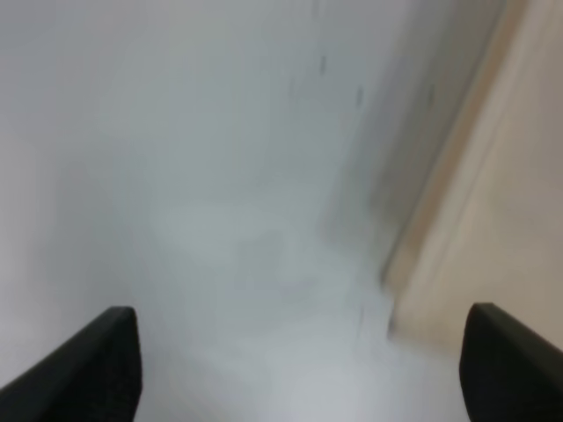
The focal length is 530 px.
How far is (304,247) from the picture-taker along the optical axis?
0.937ft

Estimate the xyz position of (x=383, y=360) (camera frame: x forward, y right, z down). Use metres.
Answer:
(0.309, 0.056, 0.084)

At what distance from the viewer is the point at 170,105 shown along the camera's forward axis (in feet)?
0.856

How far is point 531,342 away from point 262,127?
18.4cm

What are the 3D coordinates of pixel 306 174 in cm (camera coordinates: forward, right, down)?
(27.0, 1.0, -2.0)

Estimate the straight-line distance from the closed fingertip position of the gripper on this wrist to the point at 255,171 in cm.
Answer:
15.7

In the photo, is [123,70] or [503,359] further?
[123,70]

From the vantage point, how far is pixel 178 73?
256mm

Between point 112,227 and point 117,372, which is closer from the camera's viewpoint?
point 117,372

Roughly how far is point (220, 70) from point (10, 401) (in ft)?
0.645

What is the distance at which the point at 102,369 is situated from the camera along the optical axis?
0.102 metres

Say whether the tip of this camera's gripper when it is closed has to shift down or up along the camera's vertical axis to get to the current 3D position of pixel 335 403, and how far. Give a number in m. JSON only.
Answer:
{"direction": "down", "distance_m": 0.084}

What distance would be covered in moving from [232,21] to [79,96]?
0.084 metres

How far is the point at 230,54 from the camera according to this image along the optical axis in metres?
0.252

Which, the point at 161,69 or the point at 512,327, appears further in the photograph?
the point at 161,69

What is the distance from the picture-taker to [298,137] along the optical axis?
263mm

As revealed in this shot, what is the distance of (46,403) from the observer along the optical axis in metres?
0.083

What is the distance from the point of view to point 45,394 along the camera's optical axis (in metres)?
0.085

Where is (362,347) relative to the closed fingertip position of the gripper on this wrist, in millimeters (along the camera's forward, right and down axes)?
(183, 40, 46)

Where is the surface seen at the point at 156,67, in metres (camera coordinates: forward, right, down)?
(0.255, -0.062, -0.070)

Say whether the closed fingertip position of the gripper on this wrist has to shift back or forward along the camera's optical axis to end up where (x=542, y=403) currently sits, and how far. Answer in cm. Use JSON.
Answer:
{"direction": "back", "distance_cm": 3.4}

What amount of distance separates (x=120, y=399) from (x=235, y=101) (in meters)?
0.175

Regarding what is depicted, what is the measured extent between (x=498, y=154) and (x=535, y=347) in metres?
0.183

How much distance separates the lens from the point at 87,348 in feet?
0.326

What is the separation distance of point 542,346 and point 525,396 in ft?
0.034
